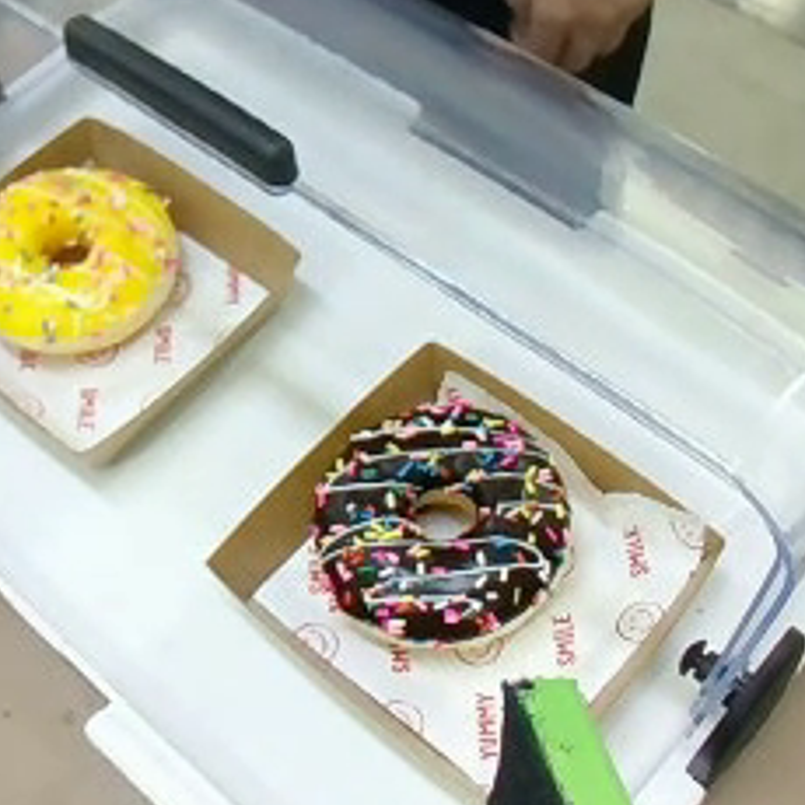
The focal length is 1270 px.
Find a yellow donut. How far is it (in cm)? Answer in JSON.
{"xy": [71, 253], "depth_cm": 55.9}
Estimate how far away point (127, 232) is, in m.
0.546
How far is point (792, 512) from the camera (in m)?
0.456
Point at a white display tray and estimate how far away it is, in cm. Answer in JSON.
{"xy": [295, 792], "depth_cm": 42.6}
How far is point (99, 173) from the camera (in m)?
0.565
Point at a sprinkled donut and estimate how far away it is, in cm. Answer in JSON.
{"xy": [442, 470], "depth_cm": 45.3}
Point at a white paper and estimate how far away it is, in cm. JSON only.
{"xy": [638, 551], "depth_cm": 44.1}
